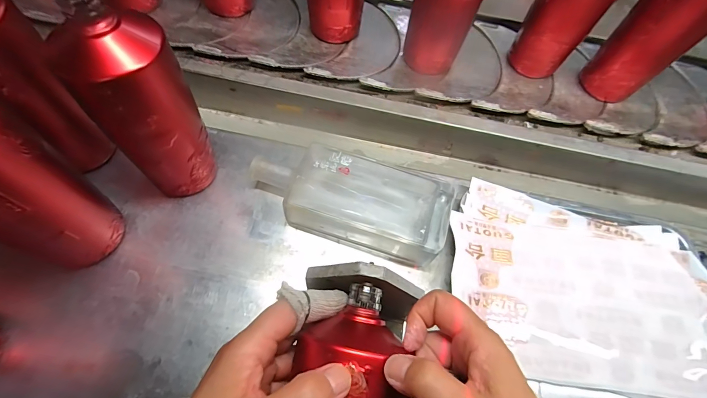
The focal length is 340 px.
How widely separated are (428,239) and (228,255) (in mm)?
217

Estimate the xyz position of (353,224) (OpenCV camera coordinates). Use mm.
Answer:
(0, 26, 351)

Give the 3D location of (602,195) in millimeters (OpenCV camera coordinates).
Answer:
(366, -5, 496)

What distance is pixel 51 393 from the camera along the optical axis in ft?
0.98

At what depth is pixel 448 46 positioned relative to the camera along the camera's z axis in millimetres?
456

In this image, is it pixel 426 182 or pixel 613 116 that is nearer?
pixel 426 182

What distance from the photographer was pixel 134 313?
1.099 ft

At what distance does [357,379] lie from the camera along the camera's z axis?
196 millimetres

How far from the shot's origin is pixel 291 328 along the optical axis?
0.23m

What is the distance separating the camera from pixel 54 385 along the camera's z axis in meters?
0.30

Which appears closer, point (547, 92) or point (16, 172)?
point (16, 172)

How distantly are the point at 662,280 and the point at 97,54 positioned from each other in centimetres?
60.1

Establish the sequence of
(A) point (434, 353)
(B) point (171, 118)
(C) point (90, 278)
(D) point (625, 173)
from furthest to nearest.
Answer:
(D) point (625, 173) → (C) point (90, 278) → (B) point (171, 118) → (A) point (434, 353)

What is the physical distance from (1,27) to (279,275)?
314 millimetres

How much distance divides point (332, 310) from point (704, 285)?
0.43 metres

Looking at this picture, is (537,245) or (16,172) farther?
(537,245)

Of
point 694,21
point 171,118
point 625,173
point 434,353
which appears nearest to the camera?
point 434,353

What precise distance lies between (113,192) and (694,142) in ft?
2.44

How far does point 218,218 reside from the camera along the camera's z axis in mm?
390

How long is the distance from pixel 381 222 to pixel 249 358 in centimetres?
18.8

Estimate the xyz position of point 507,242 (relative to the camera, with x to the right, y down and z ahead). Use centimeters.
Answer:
(17.9, 5.1, 39.3)

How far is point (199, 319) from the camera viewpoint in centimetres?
33.7

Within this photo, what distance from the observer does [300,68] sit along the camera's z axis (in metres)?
0.47
